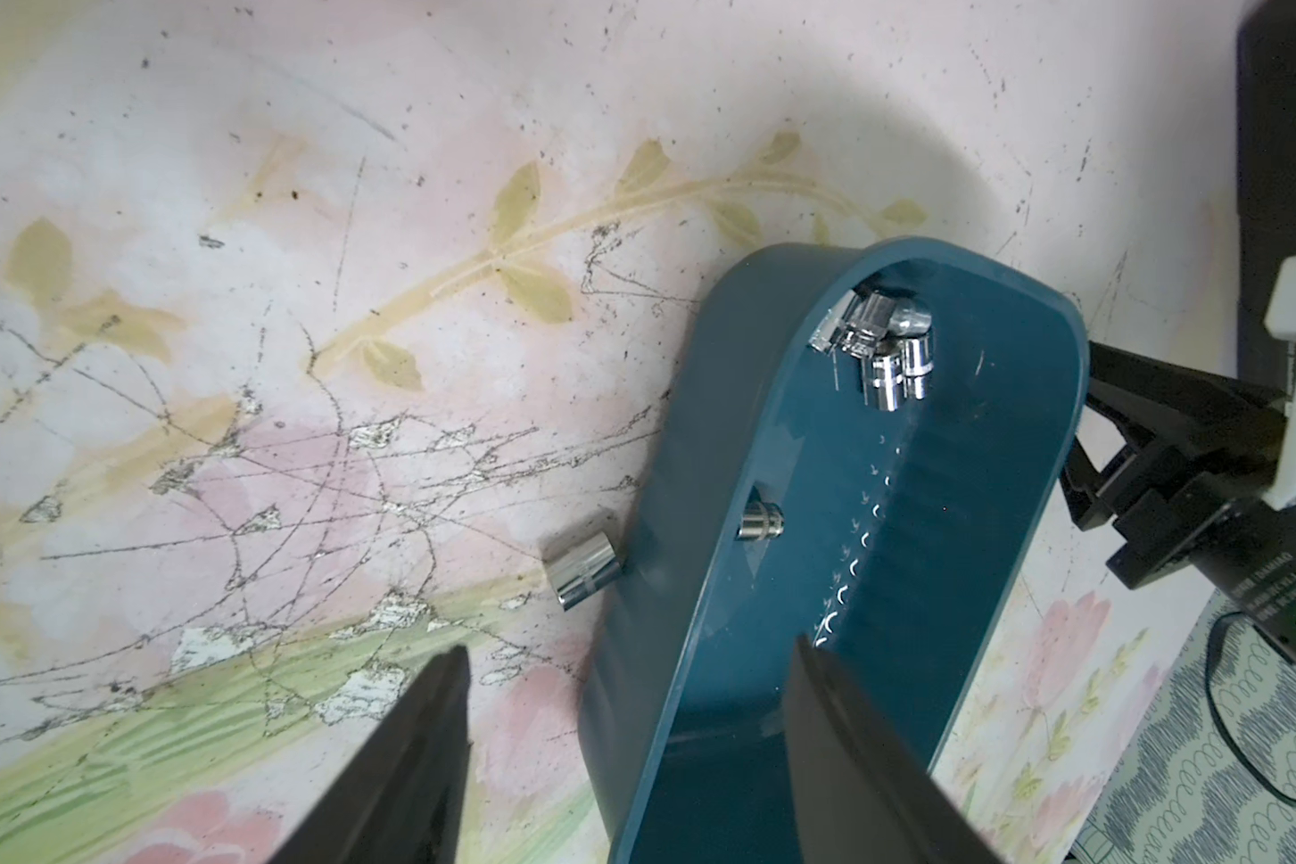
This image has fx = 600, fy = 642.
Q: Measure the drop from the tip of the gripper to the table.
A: 0.120 m.
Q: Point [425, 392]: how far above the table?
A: 0.000 m.
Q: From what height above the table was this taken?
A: 0.186 m.
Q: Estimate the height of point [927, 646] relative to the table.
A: 0.048 m.
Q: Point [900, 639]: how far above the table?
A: 0.036 m.
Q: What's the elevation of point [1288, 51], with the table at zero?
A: 0.024 m.
